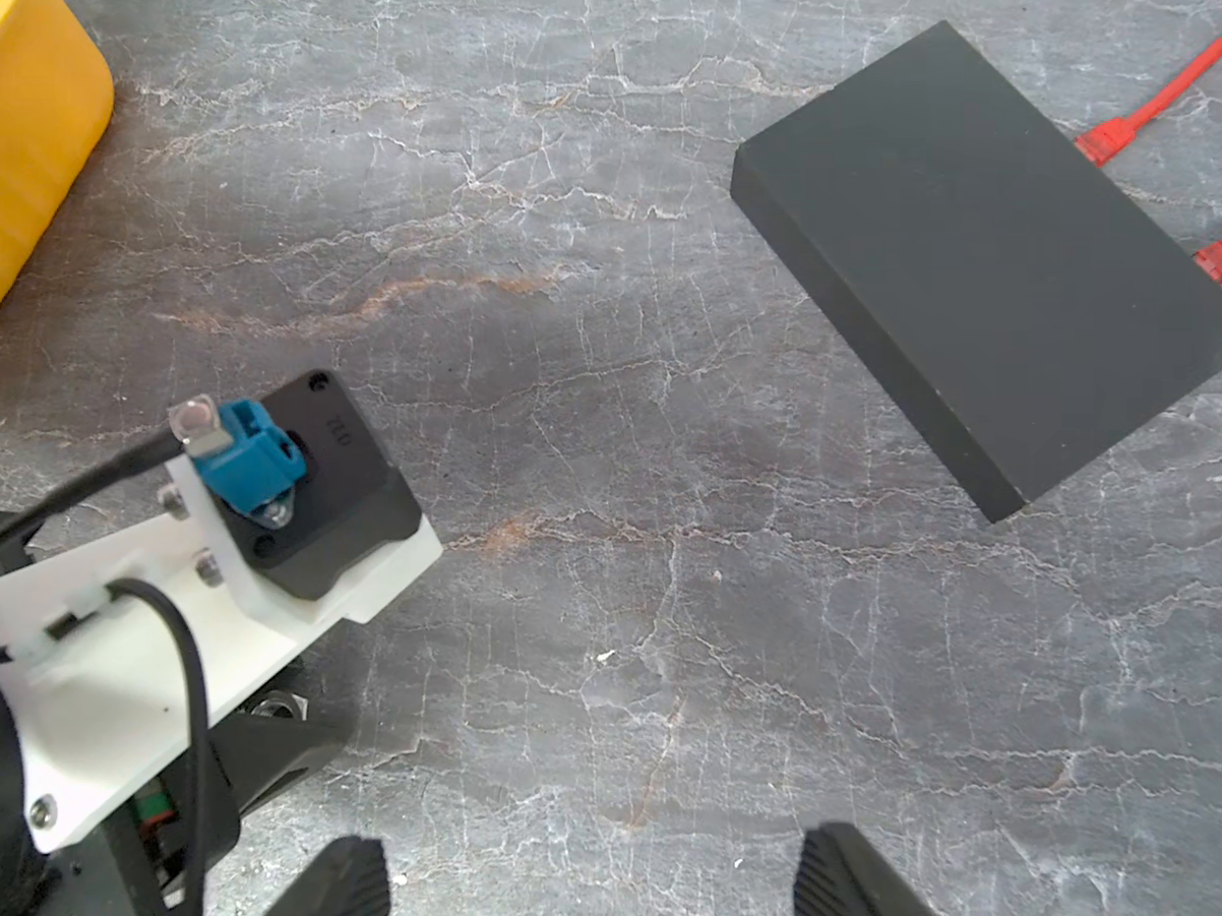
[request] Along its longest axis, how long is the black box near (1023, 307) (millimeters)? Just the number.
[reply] 158
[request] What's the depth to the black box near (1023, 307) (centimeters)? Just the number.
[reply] 23.5
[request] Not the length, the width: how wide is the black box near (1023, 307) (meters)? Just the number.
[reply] 0.105
